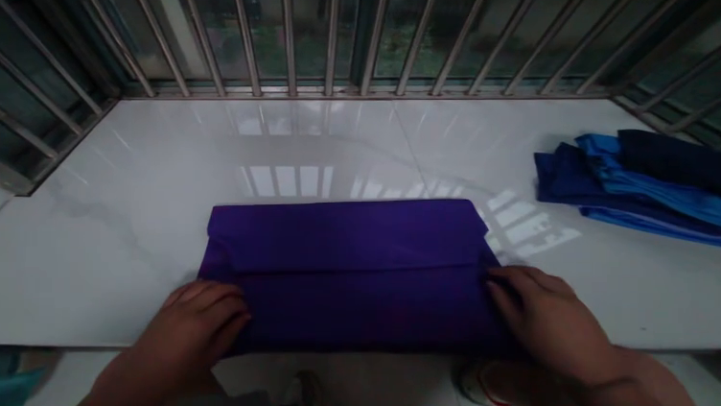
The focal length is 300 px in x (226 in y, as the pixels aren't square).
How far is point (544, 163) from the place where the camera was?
712mm

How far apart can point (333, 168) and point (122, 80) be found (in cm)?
86.8

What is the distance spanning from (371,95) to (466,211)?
0.477 m

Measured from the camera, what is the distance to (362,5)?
57.7cm

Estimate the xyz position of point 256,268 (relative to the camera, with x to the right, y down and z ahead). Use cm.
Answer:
(-16.1, 12.8, 48.5)

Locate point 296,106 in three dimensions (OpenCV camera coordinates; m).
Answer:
(-0.188, -0.367, 0.808)

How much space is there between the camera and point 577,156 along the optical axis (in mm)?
693

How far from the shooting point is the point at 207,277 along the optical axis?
0.483m

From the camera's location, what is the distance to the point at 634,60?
2.760ft

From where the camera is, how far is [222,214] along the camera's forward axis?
0.516 metres

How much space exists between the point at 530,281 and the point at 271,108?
74.6cm

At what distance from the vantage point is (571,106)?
35.88 inches

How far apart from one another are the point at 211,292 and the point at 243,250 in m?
0.093

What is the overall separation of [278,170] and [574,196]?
3.149 ft

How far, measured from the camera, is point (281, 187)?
1409 mm

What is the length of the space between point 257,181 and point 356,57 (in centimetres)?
88.0

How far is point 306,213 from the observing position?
53.0cm

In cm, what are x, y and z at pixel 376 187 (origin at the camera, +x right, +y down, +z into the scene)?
(6.2, -10.0, 142.2)
